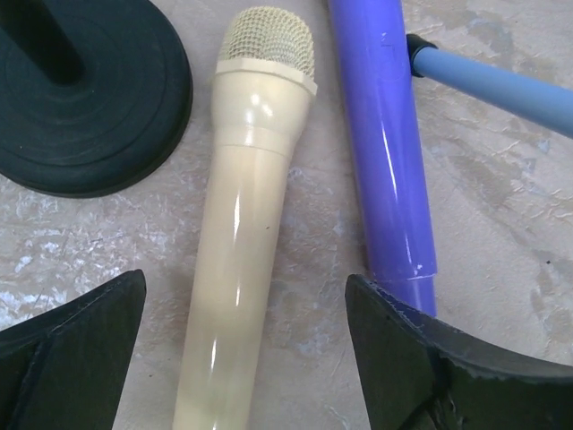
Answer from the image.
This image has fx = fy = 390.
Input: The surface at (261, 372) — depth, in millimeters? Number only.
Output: 188
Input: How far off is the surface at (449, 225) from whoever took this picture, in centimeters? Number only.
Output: 21.6
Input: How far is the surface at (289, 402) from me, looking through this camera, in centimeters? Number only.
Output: 18.9
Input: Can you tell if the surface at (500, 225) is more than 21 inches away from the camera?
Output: no
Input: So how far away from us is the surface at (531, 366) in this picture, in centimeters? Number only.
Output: 6.8
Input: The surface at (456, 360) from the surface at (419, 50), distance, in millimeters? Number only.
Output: 165
